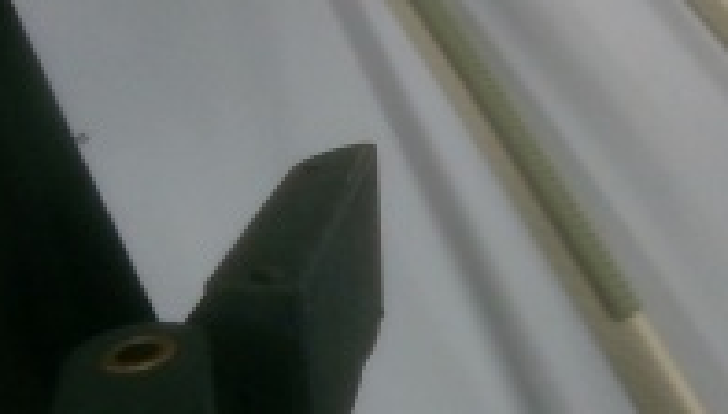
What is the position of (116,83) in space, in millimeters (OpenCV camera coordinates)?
(-66, -34, 233)

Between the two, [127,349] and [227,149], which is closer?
[127,349]

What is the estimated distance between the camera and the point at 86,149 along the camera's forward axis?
0.226 metres

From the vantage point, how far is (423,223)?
20.9 centimetres

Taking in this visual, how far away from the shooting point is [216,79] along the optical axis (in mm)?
231

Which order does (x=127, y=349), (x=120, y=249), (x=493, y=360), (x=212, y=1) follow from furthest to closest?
1. (x=212, y=1)
2. (x=120, y=249)
3. (x=493, y=360)
4. (x=127, y=349)

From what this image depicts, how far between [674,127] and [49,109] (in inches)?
6.72

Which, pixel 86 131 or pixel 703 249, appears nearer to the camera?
pixel 703 249

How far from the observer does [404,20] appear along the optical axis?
9.17 inches

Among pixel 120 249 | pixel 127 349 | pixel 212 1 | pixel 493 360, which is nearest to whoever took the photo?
pixel 127 349

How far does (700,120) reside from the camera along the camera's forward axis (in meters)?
0.213

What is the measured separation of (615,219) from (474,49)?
0.064 metres

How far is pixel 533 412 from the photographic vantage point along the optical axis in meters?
0.189

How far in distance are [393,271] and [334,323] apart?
0.122 meters

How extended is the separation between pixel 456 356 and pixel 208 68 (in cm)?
10.6

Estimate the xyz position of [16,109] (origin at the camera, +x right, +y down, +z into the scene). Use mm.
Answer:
(-126, -37, 322)

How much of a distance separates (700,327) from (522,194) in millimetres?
56

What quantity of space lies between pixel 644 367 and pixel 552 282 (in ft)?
0.100

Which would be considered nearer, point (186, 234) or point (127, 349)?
point (127, 349)

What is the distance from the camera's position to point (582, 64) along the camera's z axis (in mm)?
222

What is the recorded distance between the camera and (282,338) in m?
0.073

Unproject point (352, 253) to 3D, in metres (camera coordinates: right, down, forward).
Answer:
(-0.001, 0.005, 0.091)

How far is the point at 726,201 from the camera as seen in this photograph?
203mm
